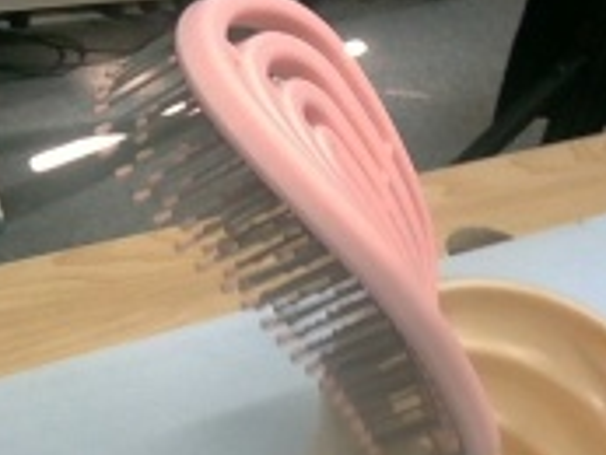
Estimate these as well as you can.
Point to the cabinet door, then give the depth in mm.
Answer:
The camera can't see the cabinet door from here.
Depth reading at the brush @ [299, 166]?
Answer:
about 110 mm
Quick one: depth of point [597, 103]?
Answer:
about 1482 mm
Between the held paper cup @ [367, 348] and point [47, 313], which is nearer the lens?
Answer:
I can't see the held paper cup here.
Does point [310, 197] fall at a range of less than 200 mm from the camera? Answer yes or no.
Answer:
yes
